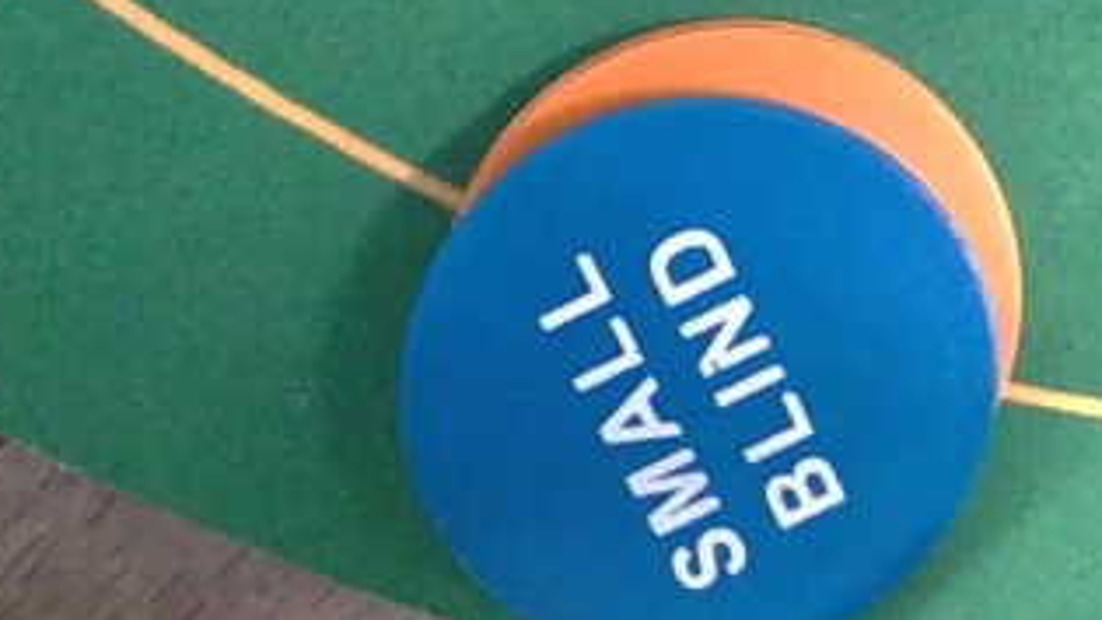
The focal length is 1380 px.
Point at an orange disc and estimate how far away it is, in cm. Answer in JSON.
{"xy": [837, 96], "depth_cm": 11.0}
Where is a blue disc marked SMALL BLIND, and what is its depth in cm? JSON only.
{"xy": [701, 383], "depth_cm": 11.0}
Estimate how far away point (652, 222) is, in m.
0.106
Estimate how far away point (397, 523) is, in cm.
12.0
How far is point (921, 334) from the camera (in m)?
0.111
